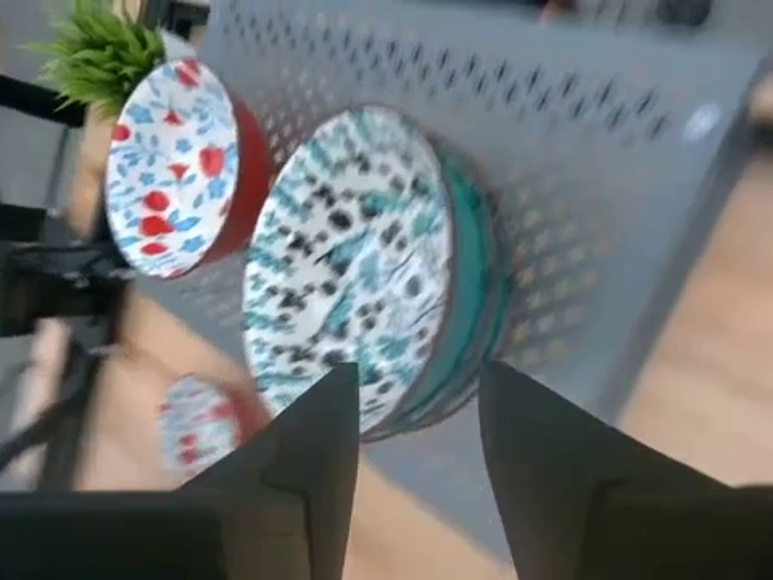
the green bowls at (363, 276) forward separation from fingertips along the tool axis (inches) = 5
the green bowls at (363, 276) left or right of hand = left
